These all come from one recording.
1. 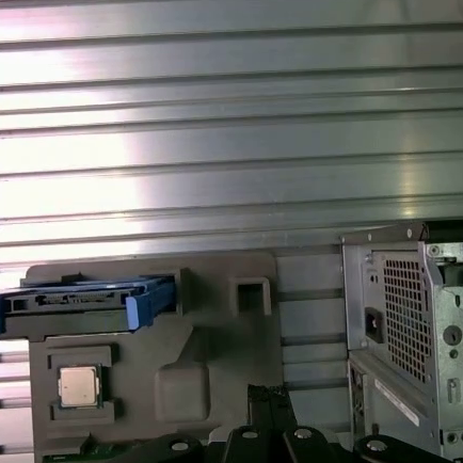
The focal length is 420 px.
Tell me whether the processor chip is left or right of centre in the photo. Left
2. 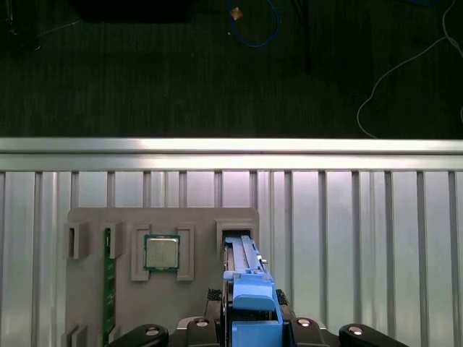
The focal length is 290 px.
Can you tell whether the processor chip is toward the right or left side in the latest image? Left
